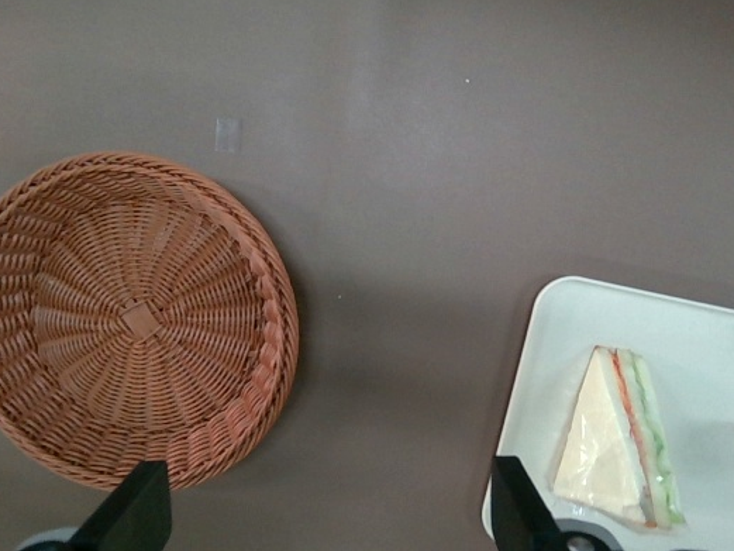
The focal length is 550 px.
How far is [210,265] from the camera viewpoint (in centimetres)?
48.9

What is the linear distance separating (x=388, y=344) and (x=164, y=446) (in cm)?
22.7

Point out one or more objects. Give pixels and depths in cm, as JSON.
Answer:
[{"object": "basket", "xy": [126, 314], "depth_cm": 49.8}, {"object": "sandwich", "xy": [616, 433], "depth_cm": 47.2}]

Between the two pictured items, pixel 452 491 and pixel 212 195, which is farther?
pixel 452 491

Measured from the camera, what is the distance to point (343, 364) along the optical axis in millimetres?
512

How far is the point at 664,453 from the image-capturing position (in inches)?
17.74

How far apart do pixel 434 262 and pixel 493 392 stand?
0.134 metres

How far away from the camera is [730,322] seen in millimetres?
490

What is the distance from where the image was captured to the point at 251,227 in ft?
1.447

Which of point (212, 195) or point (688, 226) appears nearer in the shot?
point (212, 195)

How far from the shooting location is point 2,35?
1.592 ft

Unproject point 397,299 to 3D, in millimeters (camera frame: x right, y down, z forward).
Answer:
(28, 22, 502)

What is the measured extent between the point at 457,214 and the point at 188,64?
275 millimetres

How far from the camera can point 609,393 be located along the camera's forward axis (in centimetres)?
47.8

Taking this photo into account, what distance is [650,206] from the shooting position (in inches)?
18.97

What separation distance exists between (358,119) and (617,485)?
39.1 cm

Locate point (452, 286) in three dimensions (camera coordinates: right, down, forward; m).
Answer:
(0.078, 0.010, 0.498)

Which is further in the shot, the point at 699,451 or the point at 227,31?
the point at 699,451
